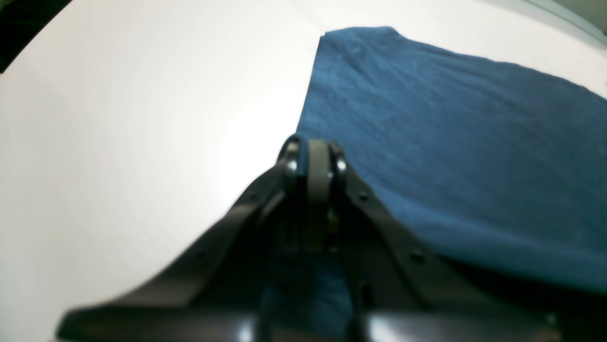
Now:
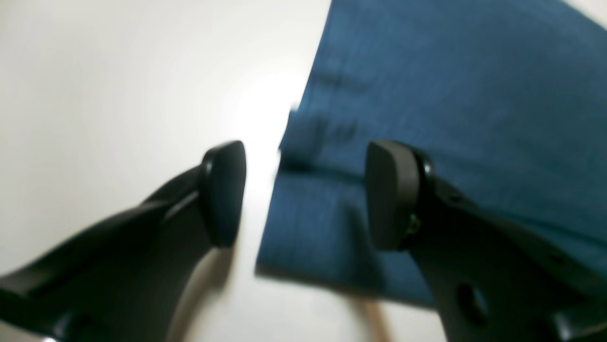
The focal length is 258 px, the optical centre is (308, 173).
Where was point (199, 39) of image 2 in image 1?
[202, 121]
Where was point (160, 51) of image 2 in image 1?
[170, 132]
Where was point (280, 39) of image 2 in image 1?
[266, 118]
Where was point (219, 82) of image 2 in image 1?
[218, 156]
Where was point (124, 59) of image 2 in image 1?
[141, 140]
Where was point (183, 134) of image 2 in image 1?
[188, 200]
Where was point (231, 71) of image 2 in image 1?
[227, 145]
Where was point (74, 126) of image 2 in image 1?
[99, 197]
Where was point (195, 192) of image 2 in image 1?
on the gripper
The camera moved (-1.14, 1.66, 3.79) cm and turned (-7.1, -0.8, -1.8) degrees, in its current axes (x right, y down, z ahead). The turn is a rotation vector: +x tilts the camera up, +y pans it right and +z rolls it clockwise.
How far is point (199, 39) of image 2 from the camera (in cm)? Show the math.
Same point in image 1: (202, 121)
Lens distortion: small
Corrected for the turn = (202, 121) rotated by (7.1, 0.8, 1.8) degrees = (205, 84)
Shift in y = 84 - 39 = 45 px
Pixels from centre = 84 - 173 = -89 px
Depth = (focal length × move down - pixels from centre × move ahead) / shift = (258 × 1.66 - (-89) × 3.79) / 45 = (428.28 - (-337.31)) / 45 = 765.59 / 45 = 17.0 cm
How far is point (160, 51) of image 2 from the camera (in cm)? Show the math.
Same point in image 1: (170, 132)
Lens distortion: small
Corrected for the turn = (170, 132) rotated by (7.1, 0.8, 1.8) degrees = (173, 94)
Shift in y = 94 - 51 = 43 px
Pixels from centre = 94 - 173 = -79 px
Depth = (focal length × move down - pixels from centre × move ahead) / shift = (258 × 1.66 - (-79) × 3.79) / 43 = (428.28 - (-299.41)) / 43 = 727.69 / 43 = 16.9 cm
